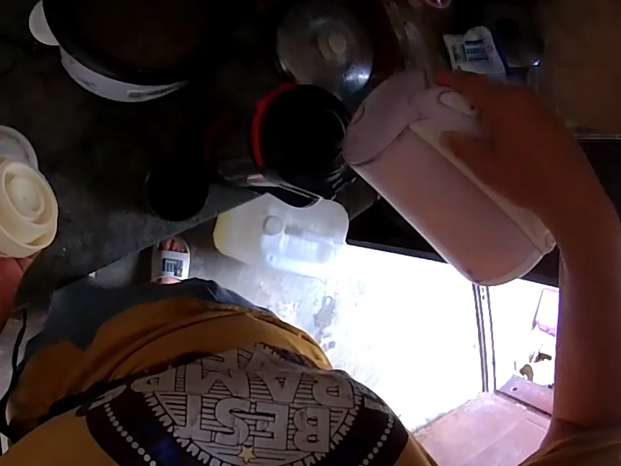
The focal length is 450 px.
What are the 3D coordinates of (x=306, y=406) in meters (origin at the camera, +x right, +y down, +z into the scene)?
(0.000, 0.099, 0.243)

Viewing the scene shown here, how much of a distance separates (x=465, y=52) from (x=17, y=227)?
0.988 meters

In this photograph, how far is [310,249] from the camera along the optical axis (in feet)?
3.857

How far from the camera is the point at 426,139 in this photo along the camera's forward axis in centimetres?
37.2

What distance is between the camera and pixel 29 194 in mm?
317

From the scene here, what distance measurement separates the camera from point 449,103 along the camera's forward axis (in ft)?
1.093

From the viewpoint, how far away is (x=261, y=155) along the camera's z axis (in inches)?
22.31

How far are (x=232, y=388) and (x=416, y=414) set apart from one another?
76.19 inches

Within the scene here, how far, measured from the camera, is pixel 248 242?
3.649 ft

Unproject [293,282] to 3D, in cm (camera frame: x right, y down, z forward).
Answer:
(-5.8, 16.8, 152.2)

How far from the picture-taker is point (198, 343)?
1.159ft

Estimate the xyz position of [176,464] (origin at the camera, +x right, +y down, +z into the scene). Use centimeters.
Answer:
(-6.4, 11.5, 19.3)

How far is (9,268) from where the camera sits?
0.341 metres

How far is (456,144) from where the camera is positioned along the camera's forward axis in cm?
34.4
